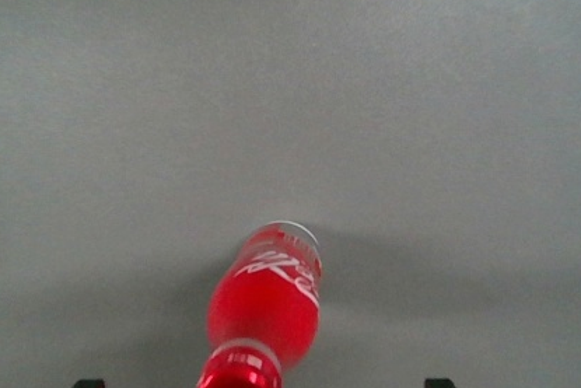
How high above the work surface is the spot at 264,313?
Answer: Its height is 14.5 centimeters.
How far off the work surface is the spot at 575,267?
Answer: Its height is 0.0 centimeters.
